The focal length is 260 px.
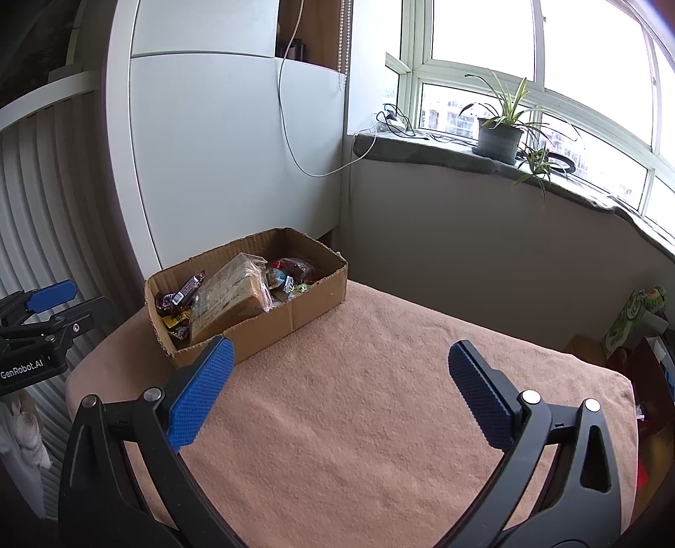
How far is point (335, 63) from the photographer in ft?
1.953

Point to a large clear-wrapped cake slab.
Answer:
[230, 292]

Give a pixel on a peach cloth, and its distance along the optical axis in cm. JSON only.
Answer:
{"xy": [379, 400], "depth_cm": 24.8}

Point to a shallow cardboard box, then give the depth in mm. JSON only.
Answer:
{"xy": [312, 304], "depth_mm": 321}

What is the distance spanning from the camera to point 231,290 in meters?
0.268

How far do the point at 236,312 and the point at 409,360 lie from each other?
0.683 ft

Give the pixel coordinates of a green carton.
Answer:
[633,320]

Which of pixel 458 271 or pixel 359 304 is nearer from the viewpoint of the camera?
pixel 359 304

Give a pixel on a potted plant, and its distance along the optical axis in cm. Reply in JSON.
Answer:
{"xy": [499, 137], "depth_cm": 55.8}

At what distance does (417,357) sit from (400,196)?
0.555 meters

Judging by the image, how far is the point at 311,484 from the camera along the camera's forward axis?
16.7cm

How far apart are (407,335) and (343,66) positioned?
2.420ft

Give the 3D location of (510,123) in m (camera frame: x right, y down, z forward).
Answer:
(0.485, -0.406, 0.536)

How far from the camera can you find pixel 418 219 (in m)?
0.745

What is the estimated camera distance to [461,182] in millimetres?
630

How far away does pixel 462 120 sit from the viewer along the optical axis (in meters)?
1.150

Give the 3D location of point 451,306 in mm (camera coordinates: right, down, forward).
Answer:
(377, 134, 813)

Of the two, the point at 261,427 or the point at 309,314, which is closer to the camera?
the point at 261,427

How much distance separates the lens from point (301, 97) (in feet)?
1.701

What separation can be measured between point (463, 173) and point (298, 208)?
46.0cm

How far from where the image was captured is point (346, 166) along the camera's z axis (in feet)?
2.576

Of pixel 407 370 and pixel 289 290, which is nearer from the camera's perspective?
pixel 407 370
